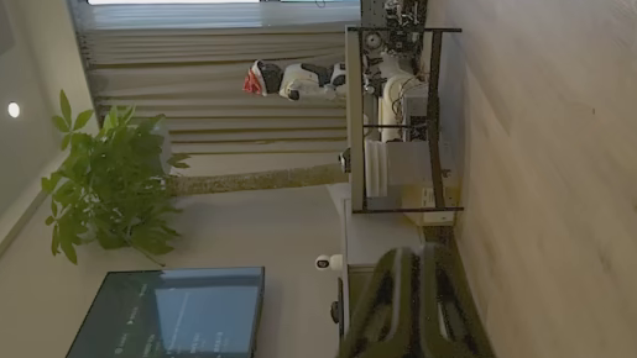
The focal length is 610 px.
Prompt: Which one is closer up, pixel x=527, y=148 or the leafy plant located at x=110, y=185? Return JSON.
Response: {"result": "pixel x=527, y=148"}

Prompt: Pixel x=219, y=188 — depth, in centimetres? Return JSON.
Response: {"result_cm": 345.8}

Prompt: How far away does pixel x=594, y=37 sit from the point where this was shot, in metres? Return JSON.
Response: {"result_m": 1.098}

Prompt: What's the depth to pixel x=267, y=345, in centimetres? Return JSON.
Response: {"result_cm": 283.3}

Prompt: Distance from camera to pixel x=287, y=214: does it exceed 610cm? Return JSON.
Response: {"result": false}

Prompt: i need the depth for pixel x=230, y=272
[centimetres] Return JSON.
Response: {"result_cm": 315.5}

